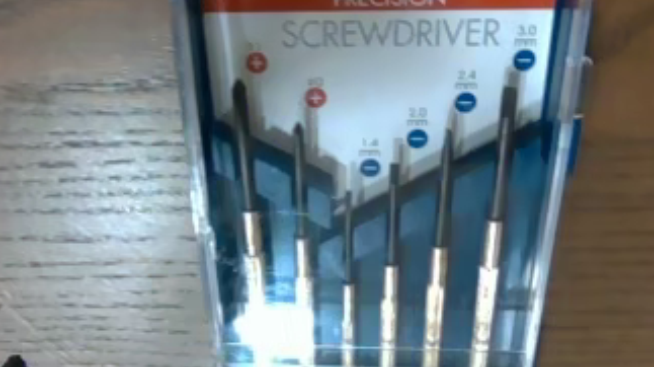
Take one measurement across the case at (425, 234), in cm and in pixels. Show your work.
Actual size ≈ 7.3 cm
Edges: (197, 234), (553, 234)
Size in pixels = 553 - 197 = 356 px
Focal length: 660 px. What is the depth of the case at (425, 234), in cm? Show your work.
Distance from the camera = focal length × actual size / size in pixels = 660 × 7.3 / 356 = 13.5 cm
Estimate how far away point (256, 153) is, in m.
0.13
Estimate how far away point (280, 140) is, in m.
0.13
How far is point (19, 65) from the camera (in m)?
0.13
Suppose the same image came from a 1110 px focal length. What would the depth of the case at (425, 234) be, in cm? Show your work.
Distance from the camera = focal length × actual size / size in pixels = 1110 × 7.3 / 356 = 22.8 cm
